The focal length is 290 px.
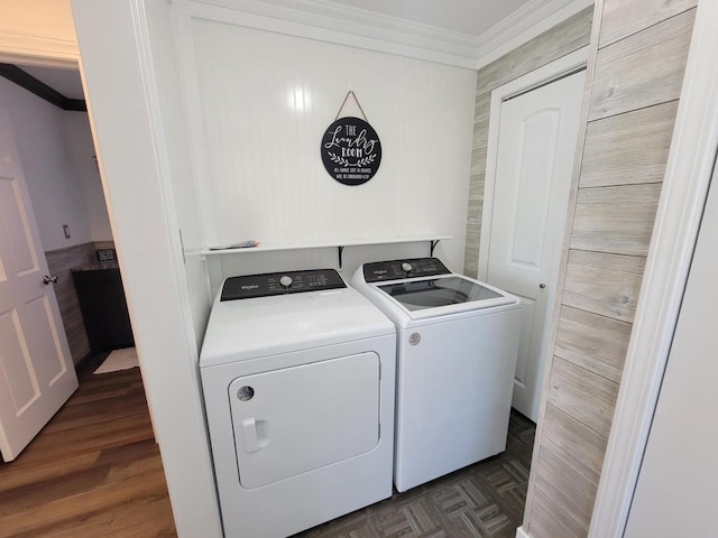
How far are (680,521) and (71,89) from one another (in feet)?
14.8

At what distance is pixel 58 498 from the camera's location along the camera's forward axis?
148 cm

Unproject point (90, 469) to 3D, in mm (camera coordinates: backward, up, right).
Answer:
(-1641, -1135, -1523)

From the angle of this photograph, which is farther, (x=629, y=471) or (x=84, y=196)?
(x=84, y=196)

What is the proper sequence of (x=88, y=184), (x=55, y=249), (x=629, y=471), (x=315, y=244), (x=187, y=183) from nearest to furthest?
1. (x=629, y=471)
2. (x=187, y=183)
3. (x=315, y=244)
4. (x=55, y=249)
5. (x=88, y=184)

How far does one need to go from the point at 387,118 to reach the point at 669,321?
5.70 feet

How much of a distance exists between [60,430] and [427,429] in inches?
93.5

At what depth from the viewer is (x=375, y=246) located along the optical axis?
2080 millimetres

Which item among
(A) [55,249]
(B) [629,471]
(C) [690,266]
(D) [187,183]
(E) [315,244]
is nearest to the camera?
(C) [690,266]

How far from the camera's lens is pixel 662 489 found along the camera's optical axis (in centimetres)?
79

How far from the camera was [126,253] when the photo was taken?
0.83 m

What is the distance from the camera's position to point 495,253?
2.10 m

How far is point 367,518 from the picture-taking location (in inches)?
54.9

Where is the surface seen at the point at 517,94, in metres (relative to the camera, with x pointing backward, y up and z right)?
(-1.83, 1.10, 1.00)

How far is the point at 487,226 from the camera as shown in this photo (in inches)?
83.6

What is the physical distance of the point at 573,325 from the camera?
967 millimetres

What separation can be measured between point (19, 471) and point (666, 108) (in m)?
3.20

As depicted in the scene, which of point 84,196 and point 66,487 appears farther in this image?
point 84,196

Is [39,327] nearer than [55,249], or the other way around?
[39,327]

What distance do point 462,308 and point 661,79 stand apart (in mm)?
967

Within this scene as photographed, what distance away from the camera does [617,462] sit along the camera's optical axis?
0.85m

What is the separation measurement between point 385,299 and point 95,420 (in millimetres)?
2200

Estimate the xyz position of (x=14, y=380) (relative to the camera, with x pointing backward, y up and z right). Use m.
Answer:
(-1.70, -0.66, -2.03)
